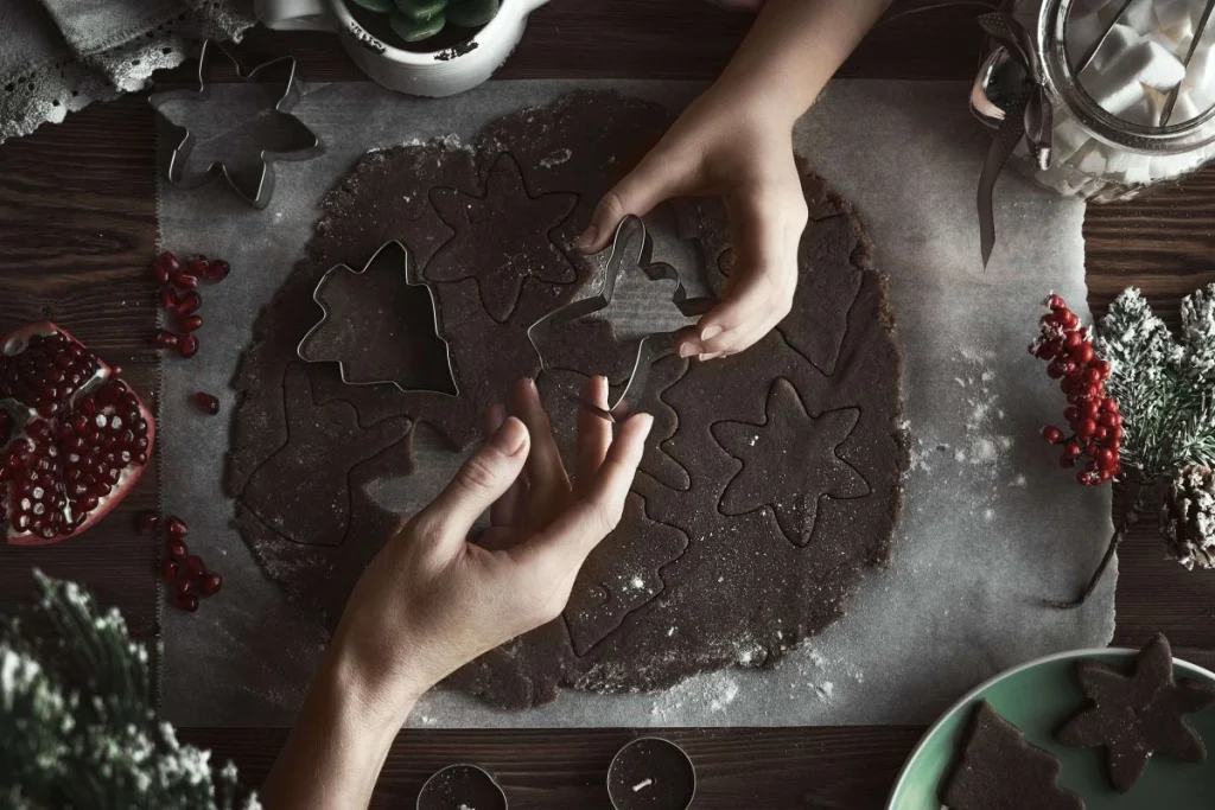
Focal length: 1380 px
Q1. The parchment paper at 953,423 — real length?
A1. Probably 399 millimetres.

Q2. How wide does the rolled chocolate dough at 713,451 measure?
A2. 276 millimetres wide.

